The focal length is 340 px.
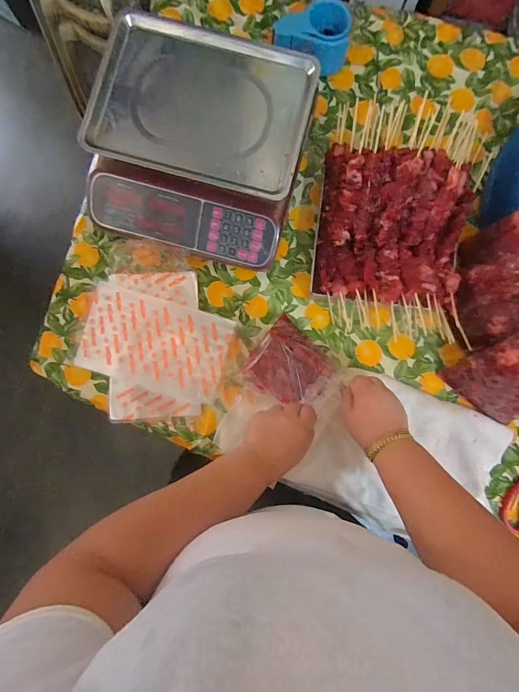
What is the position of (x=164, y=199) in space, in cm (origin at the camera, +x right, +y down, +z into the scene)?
(-15.5, -23.9, 55.5)

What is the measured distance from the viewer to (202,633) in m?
0.169

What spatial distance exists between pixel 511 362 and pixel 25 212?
1.656m

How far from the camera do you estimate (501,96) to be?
627 mm

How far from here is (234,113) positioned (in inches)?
21.41

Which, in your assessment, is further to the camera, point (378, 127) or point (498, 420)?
point (378, 127)

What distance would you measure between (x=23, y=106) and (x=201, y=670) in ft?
6.280

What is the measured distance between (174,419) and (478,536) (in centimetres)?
44.7

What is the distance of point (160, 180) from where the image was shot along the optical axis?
545 mm

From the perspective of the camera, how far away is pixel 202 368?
585mm

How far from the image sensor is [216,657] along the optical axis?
16.1 centimetres

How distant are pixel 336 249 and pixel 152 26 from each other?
1.450 ft

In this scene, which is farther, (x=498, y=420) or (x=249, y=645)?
(x=498, y=420)

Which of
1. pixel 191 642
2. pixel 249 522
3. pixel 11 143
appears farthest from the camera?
pixel 11 143

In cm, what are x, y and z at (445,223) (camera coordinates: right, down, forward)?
(30.1, -19.8, 54.5)

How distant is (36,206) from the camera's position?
1.377 meters

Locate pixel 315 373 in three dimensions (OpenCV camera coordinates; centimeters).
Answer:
(9.2, 4.5, 55.2)

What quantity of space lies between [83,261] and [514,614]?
0.727m

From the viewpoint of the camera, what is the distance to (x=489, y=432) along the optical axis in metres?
0.560

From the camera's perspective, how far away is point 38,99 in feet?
4.656

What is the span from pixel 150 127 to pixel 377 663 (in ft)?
2.169

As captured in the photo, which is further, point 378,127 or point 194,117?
point 378,127

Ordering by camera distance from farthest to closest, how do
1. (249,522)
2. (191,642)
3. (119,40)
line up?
(119,40), (249,522), (191,642)
